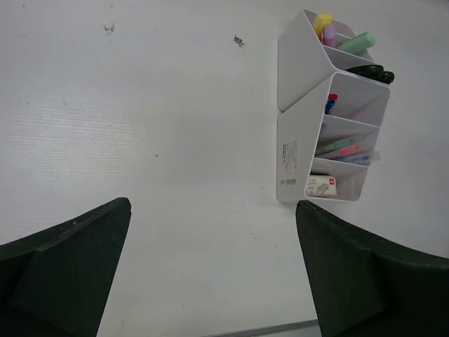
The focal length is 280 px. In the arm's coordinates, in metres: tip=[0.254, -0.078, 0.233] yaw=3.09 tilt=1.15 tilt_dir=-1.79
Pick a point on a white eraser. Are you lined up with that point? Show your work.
White eraser: at (320, 185)
Going straight down, the gripper lands at: (157, 223)
Gap right in the picture ≈ 0.219 m
Gap up in the picture ≈ 0.055 m
Picture right, in the arm's axes = (cos(yaw), sin(yaw)) = (cos(3.09), sin(3.09)) = (-0.999, 0.052)
Picture up, in the arm's axes = (-sin(yaw), cos(yaw)) = (-0.052, -0.999)
Move = gap right * picture right + gap up * picture up = 0.219 * (-0.999, 0.052) + 0.055 * (-0.052, -0.999) = (-0.222, -0.044) m
Target = tip + move = (0.254, -0.078) + (-0.222, -0.044) = (0.032, -0.122) m
Distance to move = sqrt((-0.222)^2 + (-0.044)^2) = 0.226 m
Lined up (within 0.02 m)? 0.226 >= 0.02, so no
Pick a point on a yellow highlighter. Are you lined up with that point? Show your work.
Yellow highlighter: at (323, 19)
Going straight down, the gripper lands at: (157, 223)
Gap right in the picture ≈ 0.187 m
Gap up in the picture ≈ 0.268 m
Picture right, in the arm's axes = (cos(yaw), sin(yaw)) = (cos(3.09), sin(3.09)) = (-0.999, 0.052)
Picture up, in the arm's axes = (-sin(yaw), cos(yaw)) = (-0.052, -0.999)
Move = gap right * picture right + gap up * picture up = 0.187 * (-0.999, 0.052) + 0.268 * (-0.052, -0.999) = (-0.201, -0.258) m
Target = tip + move = (0.254, -0.078) + (-0.201, -0.258) = (0.053, -0.336) m
Distance to move = sqrt((-0.201)^2 + (-0.258)^2) = 0.327 m
Lined up (within 0.02 m)? 0.327 >= 0.02, so no
